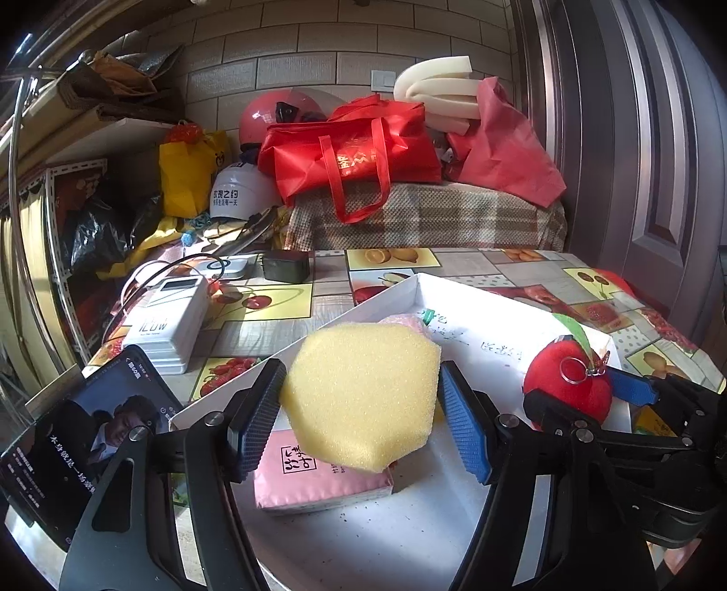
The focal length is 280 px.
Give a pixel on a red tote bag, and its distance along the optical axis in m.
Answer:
(350, 155), 0.539 m

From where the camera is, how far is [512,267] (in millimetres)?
465

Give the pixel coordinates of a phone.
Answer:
(91, 437)

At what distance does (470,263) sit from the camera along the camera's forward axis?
471 mm

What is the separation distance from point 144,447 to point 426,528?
142 mm

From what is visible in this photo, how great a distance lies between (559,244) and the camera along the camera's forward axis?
631mm

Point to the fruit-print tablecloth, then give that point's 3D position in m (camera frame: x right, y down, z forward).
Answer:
(273, 332), at (-0.094, 0.038, 0.292)

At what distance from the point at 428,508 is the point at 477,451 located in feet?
0.315

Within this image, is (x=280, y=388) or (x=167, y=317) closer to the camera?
(x=280, y=388)

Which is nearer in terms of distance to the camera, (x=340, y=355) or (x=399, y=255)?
(x=340, y=355)

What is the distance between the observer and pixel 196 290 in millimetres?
290

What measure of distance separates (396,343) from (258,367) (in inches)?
4.44

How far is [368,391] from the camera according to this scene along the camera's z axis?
0.099 meters

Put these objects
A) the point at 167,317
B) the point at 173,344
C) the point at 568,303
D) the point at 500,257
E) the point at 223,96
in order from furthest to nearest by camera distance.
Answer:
the point at 223,96 → the point at 500,257 → the point at 568,303 → the point at 167,317 → the point at 173,344

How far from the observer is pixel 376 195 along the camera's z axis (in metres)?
0.574

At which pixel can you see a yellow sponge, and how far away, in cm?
(364, 396), 9.7 cm

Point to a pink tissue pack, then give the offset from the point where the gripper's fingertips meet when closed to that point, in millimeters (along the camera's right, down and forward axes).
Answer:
[318, 489], offset (-20, 60, -17)

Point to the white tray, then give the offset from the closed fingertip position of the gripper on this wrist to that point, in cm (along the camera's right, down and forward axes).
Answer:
[409, 523], offset (2.8, 9.0, -1.5)

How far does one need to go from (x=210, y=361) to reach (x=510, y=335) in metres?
0.312

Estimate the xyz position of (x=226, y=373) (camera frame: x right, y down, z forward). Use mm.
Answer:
(-123, 69, 229)

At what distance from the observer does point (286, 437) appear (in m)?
0.140

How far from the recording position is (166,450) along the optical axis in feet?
0.201

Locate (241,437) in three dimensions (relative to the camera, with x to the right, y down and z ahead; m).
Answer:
(-0.034, 0.040, 0.068)
